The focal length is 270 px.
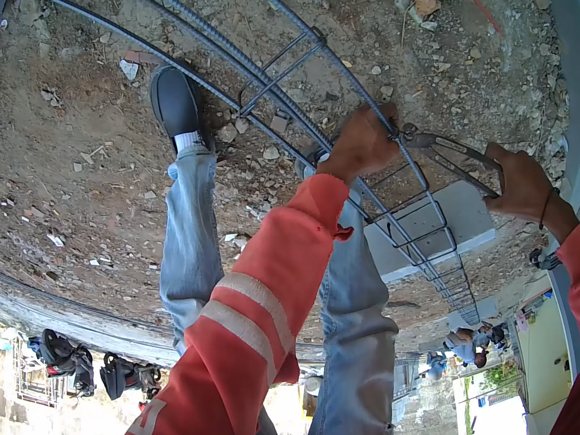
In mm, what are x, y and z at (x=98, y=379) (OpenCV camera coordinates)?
(-4986, 4158, 4658)

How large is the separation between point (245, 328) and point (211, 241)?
11.69 inches

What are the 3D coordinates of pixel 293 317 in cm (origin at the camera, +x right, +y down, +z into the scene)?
(0.4, 9.3, 23.6)

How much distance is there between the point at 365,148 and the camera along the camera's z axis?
328mm

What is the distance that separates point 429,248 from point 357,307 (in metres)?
0.458

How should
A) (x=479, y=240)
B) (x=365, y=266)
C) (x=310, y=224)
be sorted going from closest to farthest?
(x=310, y=224) → (x=365, y=266) → (x=479, y=240)

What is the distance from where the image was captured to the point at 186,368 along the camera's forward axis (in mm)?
168

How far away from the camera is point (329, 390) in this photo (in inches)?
13.83

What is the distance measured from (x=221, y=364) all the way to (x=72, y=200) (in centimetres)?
91.6

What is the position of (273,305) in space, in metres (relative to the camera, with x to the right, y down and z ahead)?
(-0.013, 0.071, 0.209)

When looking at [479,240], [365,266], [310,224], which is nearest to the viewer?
[310,224]

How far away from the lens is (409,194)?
2.667 feet

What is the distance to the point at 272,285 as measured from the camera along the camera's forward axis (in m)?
0.218

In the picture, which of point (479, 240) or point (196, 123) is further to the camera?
point (479, 240)

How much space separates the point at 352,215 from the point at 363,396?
325 mm

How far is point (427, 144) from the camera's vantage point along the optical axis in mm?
331

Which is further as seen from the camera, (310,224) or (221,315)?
(310,224)

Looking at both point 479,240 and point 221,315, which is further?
point 479,240

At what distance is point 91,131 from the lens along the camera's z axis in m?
0.510

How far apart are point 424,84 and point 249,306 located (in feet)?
1.991

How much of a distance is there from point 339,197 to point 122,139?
0.566 metres

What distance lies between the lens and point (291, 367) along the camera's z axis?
245mm

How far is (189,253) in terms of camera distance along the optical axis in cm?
42.7
